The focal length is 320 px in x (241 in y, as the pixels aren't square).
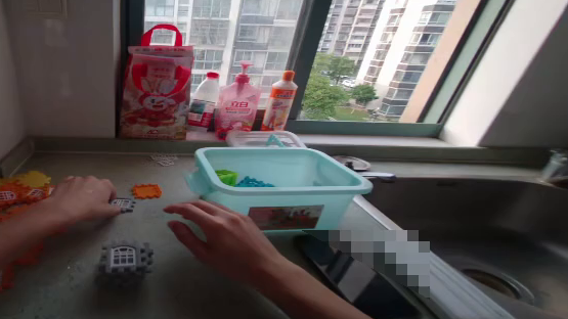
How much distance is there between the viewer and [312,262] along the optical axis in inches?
19.83

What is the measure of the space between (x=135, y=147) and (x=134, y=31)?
37.9cm

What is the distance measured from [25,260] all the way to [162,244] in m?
0.192

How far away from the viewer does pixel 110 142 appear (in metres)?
0.694

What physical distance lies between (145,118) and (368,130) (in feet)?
2.193

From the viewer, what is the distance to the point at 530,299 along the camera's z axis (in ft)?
2.872

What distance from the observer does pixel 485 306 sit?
49.1 cm

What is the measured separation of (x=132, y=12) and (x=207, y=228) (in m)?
0.644

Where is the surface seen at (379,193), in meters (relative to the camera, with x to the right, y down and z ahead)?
(0.210, 0.102, 0.952)

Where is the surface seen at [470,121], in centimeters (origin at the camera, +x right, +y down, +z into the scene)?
(45.1, -14.4, 107.7)

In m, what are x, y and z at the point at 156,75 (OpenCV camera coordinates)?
(-0.255, -0.234, 0.616)

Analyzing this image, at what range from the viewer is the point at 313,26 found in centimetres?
81.1

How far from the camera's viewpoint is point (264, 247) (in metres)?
0.405

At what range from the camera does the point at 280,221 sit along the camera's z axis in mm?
535

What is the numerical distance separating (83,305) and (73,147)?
49.2cm

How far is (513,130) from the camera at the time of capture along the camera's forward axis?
106.6 cm

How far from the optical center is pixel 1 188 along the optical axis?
0.444 m
